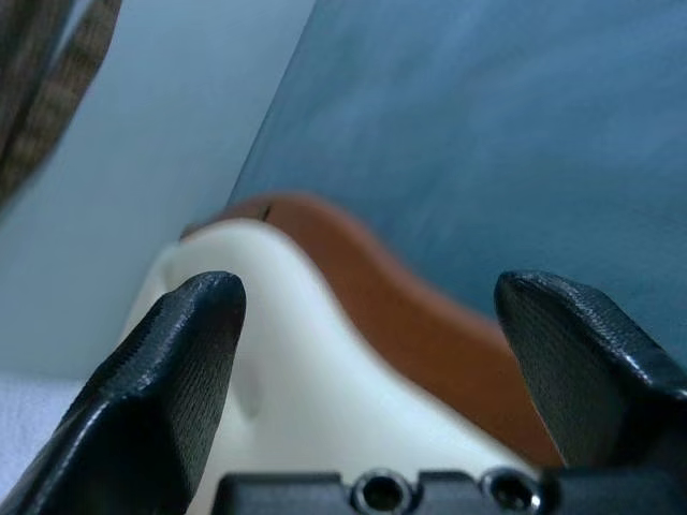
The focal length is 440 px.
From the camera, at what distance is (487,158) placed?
1.557 feet

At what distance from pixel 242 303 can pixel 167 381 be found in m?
0.040

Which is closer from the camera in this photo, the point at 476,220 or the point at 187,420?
the point at 187,420

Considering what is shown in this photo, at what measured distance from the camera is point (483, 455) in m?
0.256

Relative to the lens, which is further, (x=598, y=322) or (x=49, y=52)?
(x=49, y=52)

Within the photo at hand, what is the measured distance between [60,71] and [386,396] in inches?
36.96

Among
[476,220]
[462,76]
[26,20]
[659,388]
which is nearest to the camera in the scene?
[659,388]

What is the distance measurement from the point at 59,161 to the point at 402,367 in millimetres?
879

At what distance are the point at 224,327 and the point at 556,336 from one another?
0.063m

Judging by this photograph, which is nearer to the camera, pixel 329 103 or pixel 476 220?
pixel 476 220

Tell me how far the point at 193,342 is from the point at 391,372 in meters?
0.289

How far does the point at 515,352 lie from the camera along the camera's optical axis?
0.322 feet

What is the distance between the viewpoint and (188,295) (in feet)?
0.265

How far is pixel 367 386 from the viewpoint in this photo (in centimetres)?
32.8

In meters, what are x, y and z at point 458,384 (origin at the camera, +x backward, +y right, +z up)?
(-0.305, 0.081, -0.092)

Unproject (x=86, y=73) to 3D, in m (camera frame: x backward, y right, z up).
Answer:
(-0.891, -0.528, 0.370)

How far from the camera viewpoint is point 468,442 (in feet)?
0.872

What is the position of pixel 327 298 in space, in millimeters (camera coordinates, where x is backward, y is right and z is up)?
(-437, -16, -45)

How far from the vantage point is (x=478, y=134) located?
500 millimetres

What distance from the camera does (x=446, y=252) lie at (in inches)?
18.34

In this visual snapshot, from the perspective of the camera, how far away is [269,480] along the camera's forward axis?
0.174 ft

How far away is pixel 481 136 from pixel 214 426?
1.579ft

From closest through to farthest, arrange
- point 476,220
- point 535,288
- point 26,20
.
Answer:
point 535,288 < point 476,220 < point 26,20
